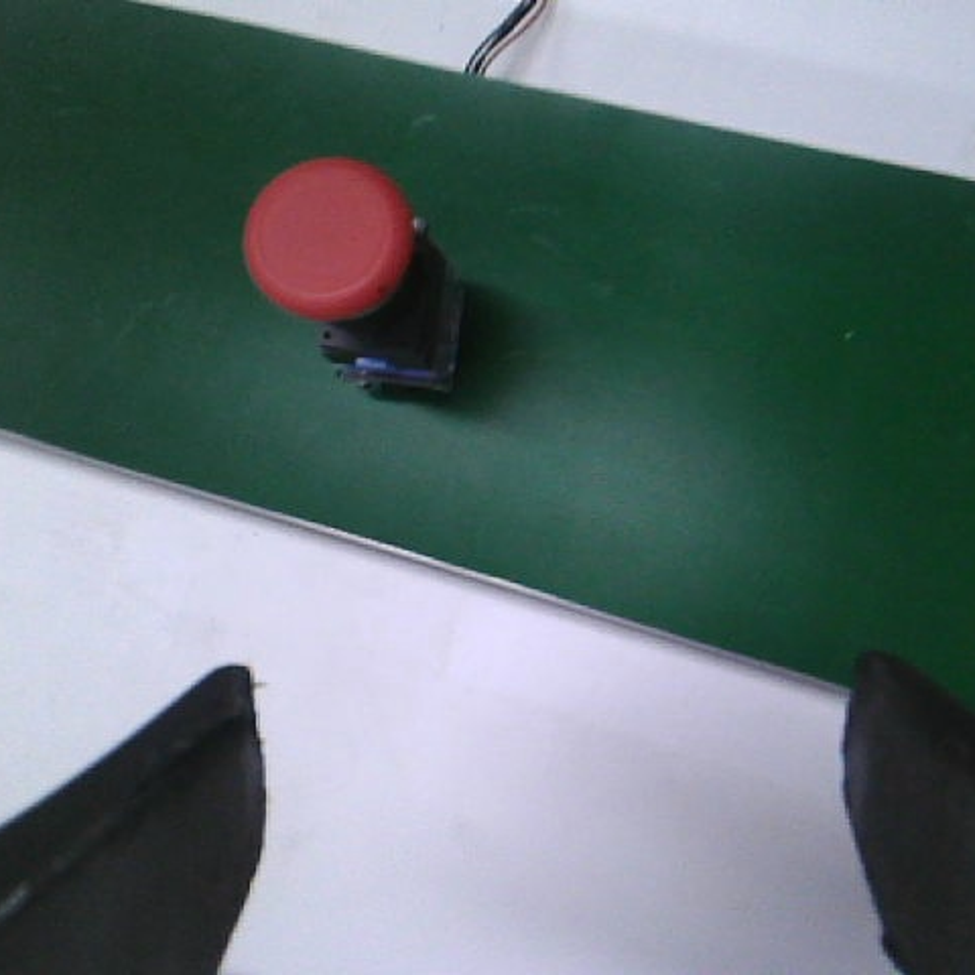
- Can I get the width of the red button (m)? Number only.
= 0.036
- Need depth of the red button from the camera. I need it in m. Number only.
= 0.212
